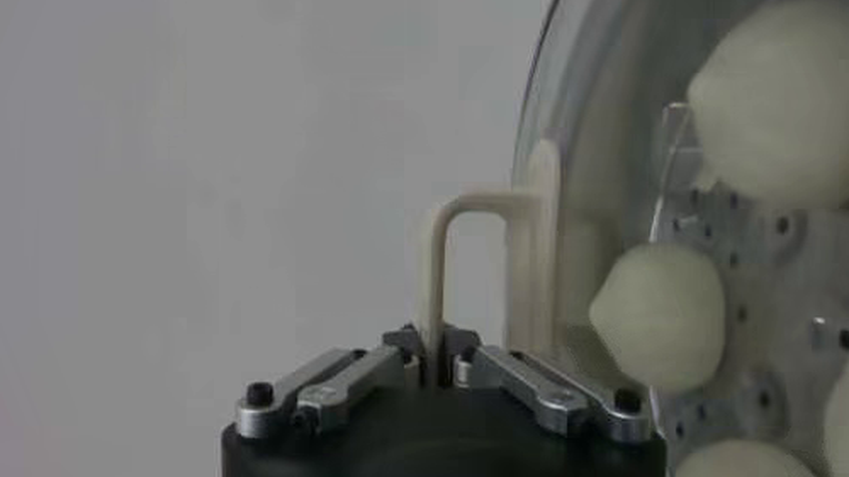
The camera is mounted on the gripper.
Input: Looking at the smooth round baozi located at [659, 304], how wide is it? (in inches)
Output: roughly 2.3 in
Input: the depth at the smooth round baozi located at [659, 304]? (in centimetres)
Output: Maybe 25.9 cm.
